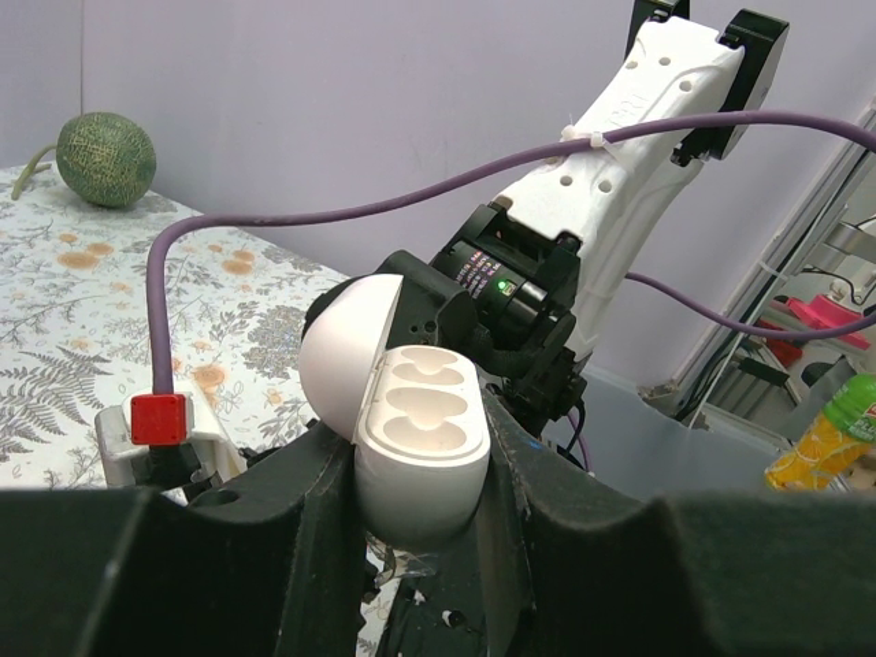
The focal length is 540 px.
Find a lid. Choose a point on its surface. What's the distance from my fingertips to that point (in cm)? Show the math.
Where the fingertips would meet: pixel (422, 398), depth ~ 14.9 cm
Lid: pixel (345, 341), depth ~ 9.9 cm
Ahead = object depth - fingertip depth = 9.9 - 14.9 = -5.0 cm
Right of the fingertips ~ -1.4 cm
Down from the fingertips ~ -1.7 cm
Total distance = sqrt(ahead**2 + right**2 + down**2) = sqrt((-5.0)**2 + (-1.4)**2 + (-1.7)**2) = 5.5 cm
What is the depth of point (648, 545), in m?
0.037
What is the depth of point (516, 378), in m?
0.279
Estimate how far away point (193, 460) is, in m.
0.210
